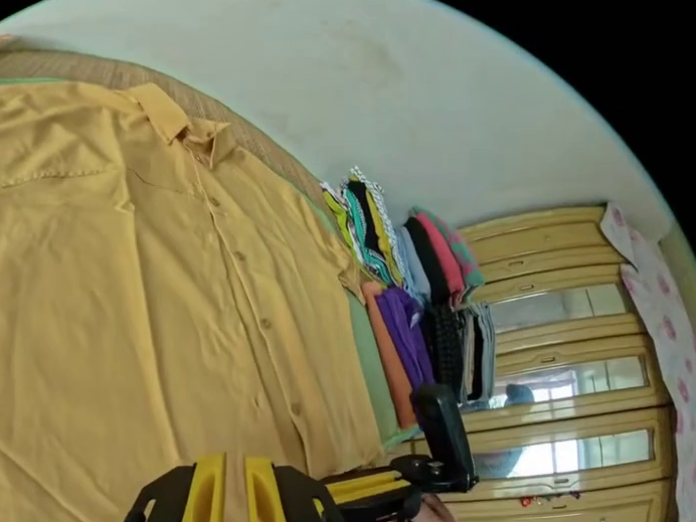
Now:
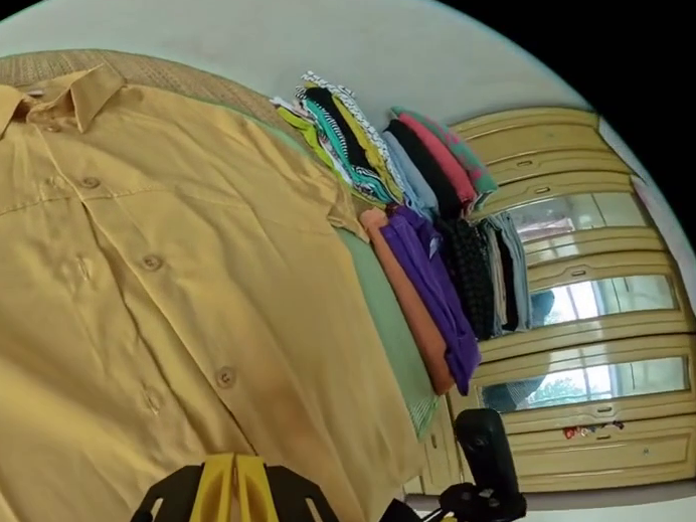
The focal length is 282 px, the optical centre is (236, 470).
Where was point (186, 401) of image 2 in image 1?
[245, 321]
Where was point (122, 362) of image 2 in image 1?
[220, 288]
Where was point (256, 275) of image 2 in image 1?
[289, 288]
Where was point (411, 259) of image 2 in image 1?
[394, 323]
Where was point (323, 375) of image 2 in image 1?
[318, 356]
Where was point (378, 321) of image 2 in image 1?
[360, 355]
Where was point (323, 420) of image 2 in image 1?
[315, 377]
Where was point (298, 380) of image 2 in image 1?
[303, 348]
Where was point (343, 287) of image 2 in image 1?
[339, 319]
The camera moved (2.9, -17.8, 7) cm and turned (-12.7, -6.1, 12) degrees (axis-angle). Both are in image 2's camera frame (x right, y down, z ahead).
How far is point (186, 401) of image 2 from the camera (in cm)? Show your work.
In image 1: (245, 321)
Lens distortion: too large to triangulate
Estimated depth ~ 17.0 cm
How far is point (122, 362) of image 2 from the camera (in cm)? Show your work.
In image 1: (220, 288)
Lens distortion: too large to triangulate
Estimated depth ~ 14.8 cm
